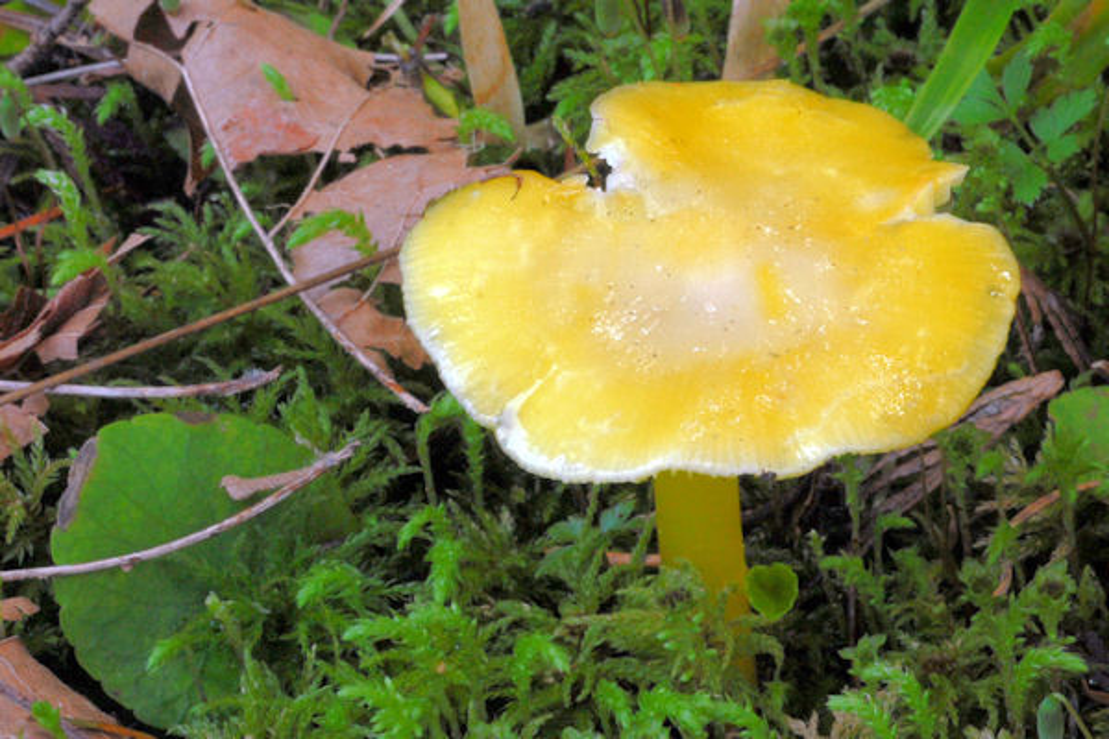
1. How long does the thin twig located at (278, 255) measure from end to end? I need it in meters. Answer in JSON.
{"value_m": 0.041}
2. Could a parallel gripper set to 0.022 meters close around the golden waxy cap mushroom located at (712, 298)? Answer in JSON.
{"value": false}
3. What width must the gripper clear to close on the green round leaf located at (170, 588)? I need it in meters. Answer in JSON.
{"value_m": 0.025}
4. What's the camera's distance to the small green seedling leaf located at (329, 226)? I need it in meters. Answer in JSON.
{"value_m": 0.143}
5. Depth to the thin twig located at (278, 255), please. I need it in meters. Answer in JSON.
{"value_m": 0.150}
